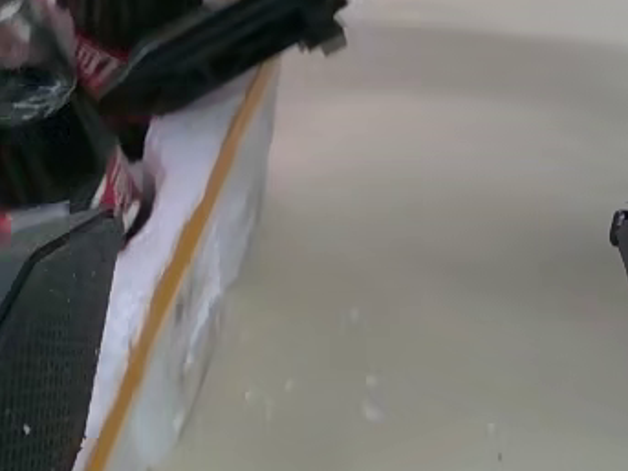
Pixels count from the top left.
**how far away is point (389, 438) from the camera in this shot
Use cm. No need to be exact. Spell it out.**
Twenty-seven centimetres.

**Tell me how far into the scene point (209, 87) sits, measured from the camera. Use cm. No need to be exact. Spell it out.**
Twenty-three centimetres.

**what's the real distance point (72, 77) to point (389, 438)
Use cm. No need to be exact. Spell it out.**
Seventeen centimetres.

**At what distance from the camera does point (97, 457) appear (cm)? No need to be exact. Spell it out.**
Eighteen centimetres.

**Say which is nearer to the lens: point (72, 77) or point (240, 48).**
Point (72, 77).

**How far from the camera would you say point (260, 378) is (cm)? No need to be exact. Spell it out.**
Twenty-nine centimetres.

